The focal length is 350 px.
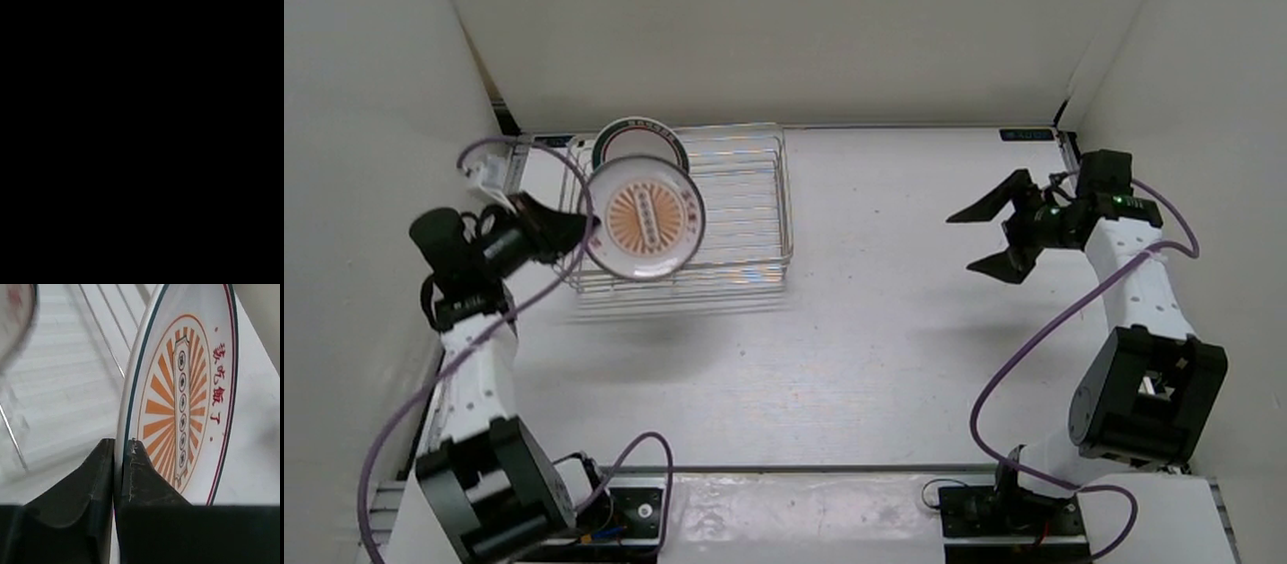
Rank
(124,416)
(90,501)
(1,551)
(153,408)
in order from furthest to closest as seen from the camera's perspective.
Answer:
(153,408), (124,416), (90,501), (1,551)

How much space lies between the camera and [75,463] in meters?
0.427

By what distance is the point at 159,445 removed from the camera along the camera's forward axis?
0.185 metres

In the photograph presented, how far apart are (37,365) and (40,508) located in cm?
39.7

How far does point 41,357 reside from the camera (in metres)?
0.455

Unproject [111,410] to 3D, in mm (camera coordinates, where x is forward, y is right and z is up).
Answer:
(498, -40, 20)

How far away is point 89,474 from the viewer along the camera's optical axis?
0.334 feet

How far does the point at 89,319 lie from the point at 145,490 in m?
0.493

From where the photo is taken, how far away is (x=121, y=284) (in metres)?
0.637

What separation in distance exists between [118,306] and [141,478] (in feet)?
1.811

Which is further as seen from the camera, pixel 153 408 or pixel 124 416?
pixel 153 408

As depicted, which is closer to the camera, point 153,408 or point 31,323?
point 153,408

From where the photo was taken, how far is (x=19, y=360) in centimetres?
43.2

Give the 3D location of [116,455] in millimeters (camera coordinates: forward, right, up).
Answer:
(124, -8, -11)

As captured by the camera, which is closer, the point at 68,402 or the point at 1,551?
the point at 1,551

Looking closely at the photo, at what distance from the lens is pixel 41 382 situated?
0.440m

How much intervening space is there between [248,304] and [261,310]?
4.6 centimetres

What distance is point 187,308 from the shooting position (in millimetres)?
173

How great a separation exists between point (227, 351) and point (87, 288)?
1.329 feet

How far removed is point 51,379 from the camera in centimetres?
45.2

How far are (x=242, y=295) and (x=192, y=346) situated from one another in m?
0.919

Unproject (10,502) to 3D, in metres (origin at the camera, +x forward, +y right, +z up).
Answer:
(0.359, -0.132, -0.080)

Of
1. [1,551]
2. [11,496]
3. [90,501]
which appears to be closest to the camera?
[1,551]
